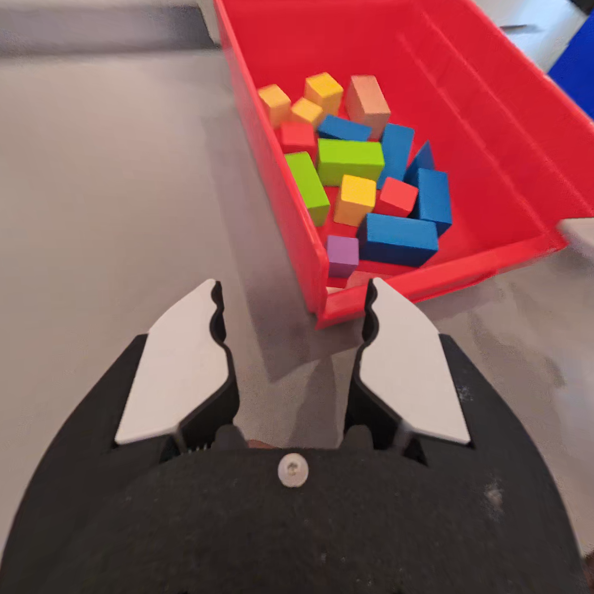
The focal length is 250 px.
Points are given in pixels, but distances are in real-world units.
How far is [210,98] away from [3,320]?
0.29 m

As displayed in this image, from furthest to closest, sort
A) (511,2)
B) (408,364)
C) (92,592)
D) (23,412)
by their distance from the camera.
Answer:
(511,2), (23,412), (408,364), (92,592)

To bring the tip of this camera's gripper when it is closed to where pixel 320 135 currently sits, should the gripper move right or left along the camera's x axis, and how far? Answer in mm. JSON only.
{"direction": "right", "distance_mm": 26}

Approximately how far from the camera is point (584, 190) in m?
0.17

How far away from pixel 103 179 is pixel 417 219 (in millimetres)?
286

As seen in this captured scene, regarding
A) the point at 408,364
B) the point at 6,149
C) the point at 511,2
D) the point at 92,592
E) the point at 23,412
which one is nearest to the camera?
the point at 92,592

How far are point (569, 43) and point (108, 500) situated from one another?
565 mm

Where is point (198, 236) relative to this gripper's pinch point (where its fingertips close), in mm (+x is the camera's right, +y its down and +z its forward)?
(-86, -44, 78)

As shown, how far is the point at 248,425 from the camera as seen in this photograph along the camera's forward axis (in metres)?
0.17

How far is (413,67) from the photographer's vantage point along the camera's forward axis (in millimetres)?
268

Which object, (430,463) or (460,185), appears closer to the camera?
(430,463)

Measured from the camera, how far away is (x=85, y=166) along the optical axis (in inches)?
9.23

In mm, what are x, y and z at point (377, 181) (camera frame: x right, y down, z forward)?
(79, -114, 246)

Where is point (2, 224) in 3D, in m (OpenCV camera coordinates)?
(-0.242, -0.060, 0.205)

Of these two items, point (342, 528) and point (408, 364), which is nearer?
point (342, 528)

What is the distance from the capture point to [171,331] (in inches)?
3.49

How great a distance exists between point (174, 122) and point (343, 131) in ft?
0.60

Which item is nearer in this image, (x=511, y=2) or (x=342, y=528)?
(x=342, y=528)

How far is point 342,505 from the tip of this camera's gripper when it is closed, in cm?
11.0

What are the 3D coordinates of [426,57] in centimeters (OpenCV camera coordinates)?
(13.2, -24.4, 25.4)

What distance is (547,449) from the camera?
0.19 meters

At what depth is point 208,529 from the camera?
0.04m

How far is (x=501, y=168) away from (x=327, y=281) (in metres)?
0.18

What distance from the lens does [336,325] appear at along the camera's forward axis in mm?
205

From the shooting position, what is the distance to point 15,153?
231 mm

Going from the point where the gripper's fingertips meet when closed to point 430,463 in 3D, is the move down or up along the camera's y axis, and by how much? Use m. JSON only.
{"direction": "down", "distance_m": 0.045}

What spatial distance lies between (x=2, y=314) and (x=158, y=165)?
17.3cm
